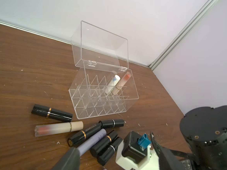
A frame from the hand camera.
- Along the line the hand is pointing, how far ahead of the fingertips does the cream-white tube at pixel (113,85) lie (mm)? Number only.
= 306
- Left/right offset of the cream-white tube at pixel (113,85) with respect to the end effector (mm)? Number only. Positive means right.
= -15
